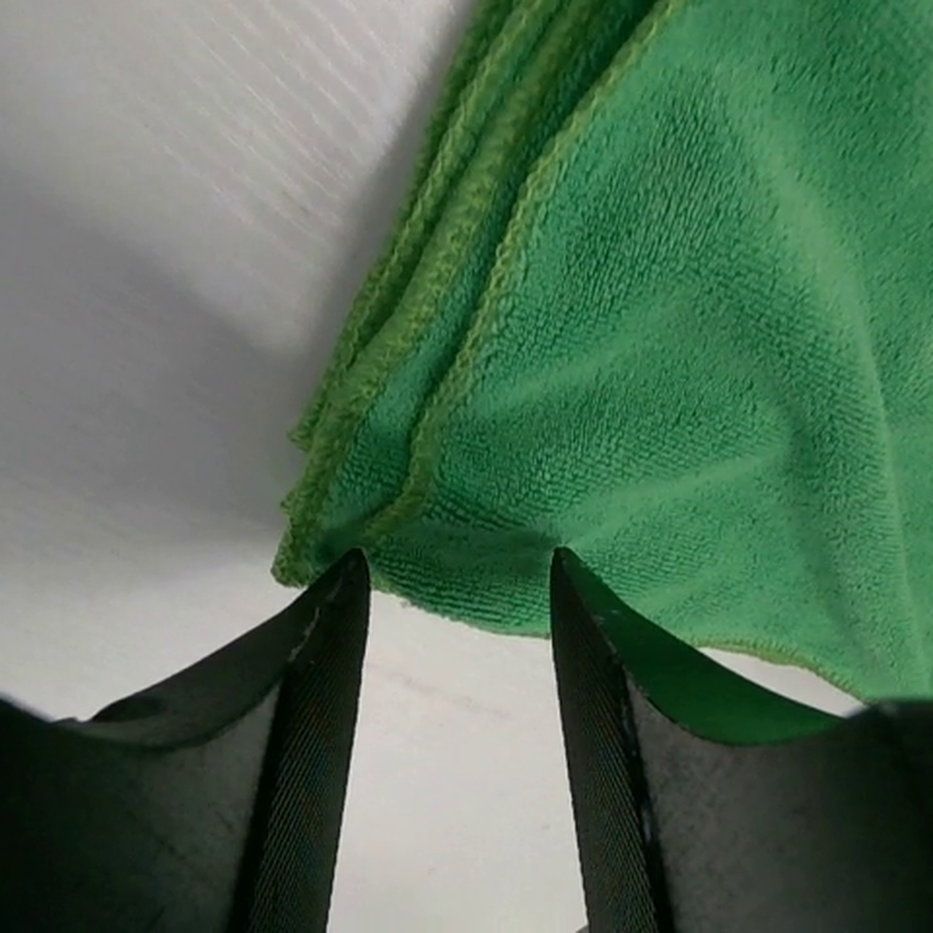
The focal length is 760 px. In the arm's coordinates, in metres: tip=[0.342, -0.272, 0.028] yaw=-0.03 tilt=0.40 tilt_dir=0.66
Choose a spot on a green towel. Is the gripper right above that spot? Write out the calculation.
Green towel: at (716, 315)
Spot straight below the gripper: (444, 538)
Offset right in the image: about 0.054 m
Offset up in the image: about 0.042 m
Image right, in the arm's axes = (cos(yaw), sin(yaw)) = (cos(-0.03), sin(-0.03)) = (1.000, -0.030)
Image up, in the arm's axes = (-sin(yaw), cos(yaw)) = (0.030, 1.000)
Move = offset right * image right + offset up * image up = 0.054 * (1.000, -0.030) + 0.042 * (0.030, 1.000) = (0.055, 0.040) m
Target = tip + move = (0.342, -0.272) + (0.055, 0.040) = (0.397, -0.232) m
Distance to move = sqrt(0.055^2 + 0.040^2) = 0.068 m
Lined up (within 0.02 m)? 0.068 >= 0.02, so no
